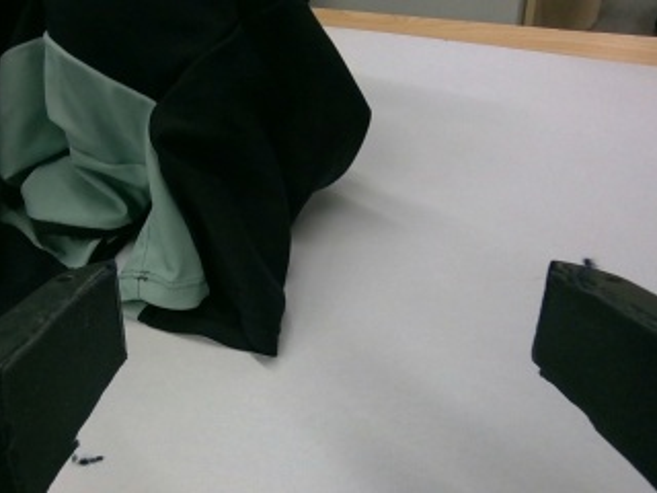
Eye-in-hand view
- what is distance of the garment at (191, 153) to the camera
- around 19.3 cm
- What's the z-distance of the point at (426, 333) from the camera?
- around 20.0 cm
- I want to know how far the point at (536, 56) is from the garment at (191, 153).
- around 30.6 cm
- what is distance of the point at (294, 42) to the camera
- around 20.3 cm
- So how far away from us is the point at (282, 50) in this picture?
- around 20.2 cm
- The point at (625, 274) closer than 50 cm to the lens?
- yep
